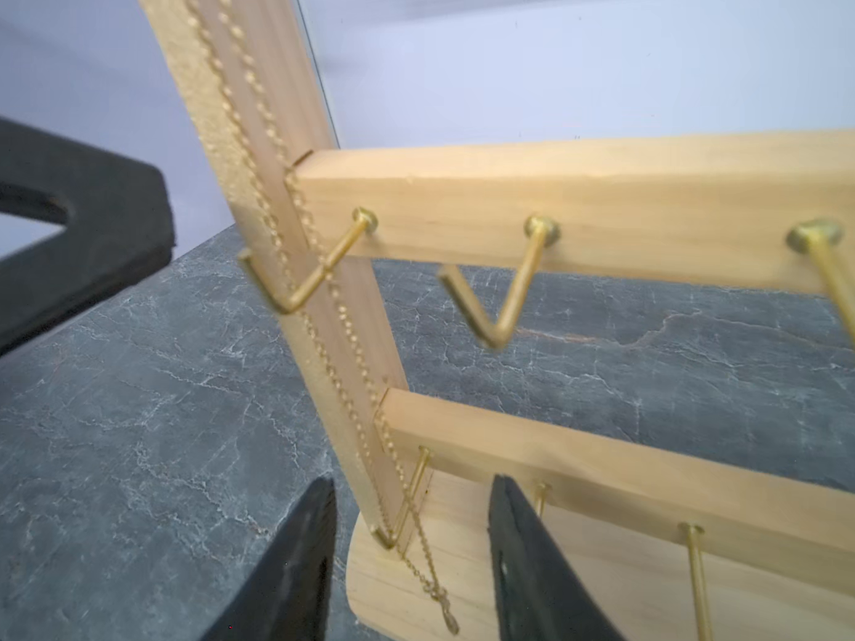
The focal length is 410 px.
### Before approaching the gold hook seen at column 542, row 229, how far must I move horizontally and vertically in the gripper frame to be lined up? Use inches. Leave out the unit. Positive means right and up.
[1.0, 2.3]

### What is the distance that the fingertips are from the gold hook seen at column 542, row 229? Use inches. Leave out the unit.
2.6

